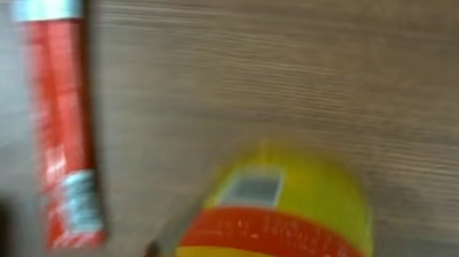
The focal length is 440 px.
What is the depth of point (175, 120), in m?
0.243
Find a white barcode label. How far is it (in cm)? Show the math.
Pixel: (78, 185)
Edge pixels: (74, 172), (87, 232)
Span in pixels = √((87 − 74)² + (232 − 172)²) = 61 px
Real span ≈ 3.3 cm
Distance = focal length × real span ÷ span in pixels = 440 × 3.3 ÷ 61 = 23.8 cm
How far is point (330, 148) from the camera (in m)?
0.240
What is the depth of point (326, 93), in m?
0.241
